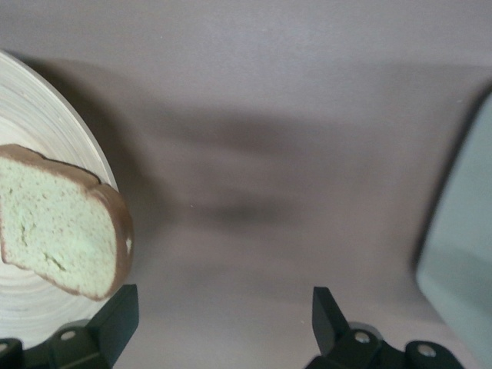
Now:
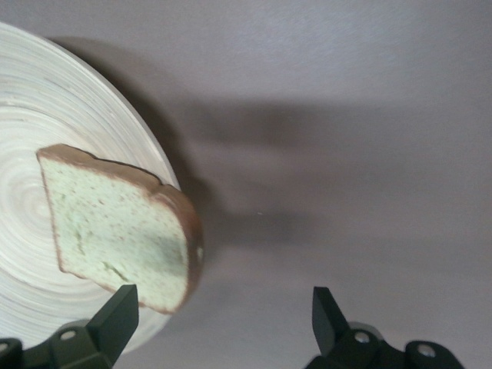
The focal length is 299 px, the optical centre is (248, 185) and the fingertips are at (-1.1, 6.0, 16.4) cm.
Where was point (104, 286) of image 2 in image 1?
[44, 276]
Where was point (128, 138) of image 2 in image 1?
[74, 141]
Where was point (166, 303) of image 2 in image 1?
[97, 290]
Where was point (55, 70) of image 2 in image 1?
[11, 78]
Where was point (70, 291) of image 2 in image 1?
[13, 283]
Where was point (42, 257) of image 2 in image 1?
out of view
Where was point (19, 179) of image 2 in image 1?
out of view
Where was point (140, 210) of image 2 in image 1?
[77, 204]
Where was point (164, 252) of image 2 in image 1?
[97, 242]
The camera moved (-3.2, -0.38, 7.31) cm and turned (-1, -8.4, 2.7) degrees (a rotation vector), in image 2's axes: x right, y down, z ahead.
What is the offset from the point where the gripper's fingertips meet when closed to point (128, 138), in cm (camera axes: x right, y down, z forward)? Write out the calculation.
Match in image 1: (74, 141)
Lens distortion: small
With the camera's turn undone = (74, 141) rotated by (1, 8.4, -2.7) degrees = (126, 146)
Parallax in y = 146 − 138 = 8 px, too small to triangulate
Depth by eye ≈ 21.7 cm
Right of the camera = (x − centre x) × depth ÷ focal length = (128 − 248) × 21.7 ÷ 299 = -8.7 cm
Down from the camera = (y − centre y) × depth ÷ focal length = (138 − 185) × 21.7 ÷ 299 = -3.4 cm
Offset = (right, down, depth) − fingertips = (-8.7, -3.4, 21.7) − (-1.1, 6.0, 16.4) = (-7.6, -9.4, 5.3) cm
If I closed now, would that point be between the fingertips? no
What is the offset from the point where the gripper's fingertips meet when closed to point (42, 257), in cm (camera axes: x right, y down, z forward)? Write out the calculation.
Match in image 1: out of view, so can't triangulate
Depth by eye ≈ 29.4 cm
Right of the camera ≈ -20.5 cm
Down from the camera ≈ 7.2 cm
Offset = (right, down, depth) − fingertips = (-20.5, 7.2, 29.4) − (-1.1, 6.0, 16.4) = (-19.4, 1.2, 13.0) cm
If I closed now, would that point be between the fingertips? no
